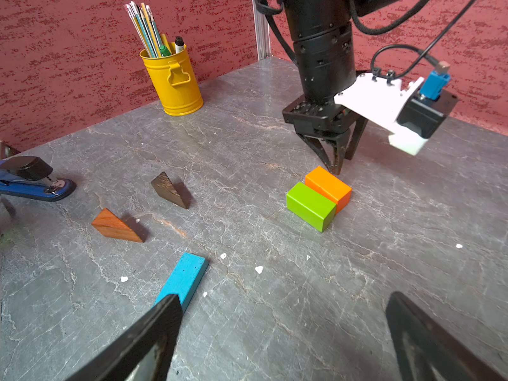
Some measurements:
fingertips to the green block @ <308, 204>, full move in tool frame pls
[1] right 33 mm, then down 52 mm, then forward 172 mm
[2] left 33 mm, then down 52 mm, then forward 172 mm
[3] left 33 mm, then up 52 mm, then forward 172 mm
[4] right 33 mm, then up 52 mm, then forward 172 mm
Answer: 1
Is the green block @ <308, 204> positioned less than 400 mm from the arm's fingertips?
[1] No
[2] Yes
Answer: 2
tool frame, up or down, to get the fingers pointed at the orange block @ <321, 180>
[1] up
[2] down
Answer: 2
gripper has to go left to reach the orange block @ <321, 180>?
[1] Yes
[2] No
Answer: 2
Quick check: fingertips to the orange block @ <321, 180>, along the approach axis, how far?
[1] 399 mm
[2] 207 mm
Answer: 2
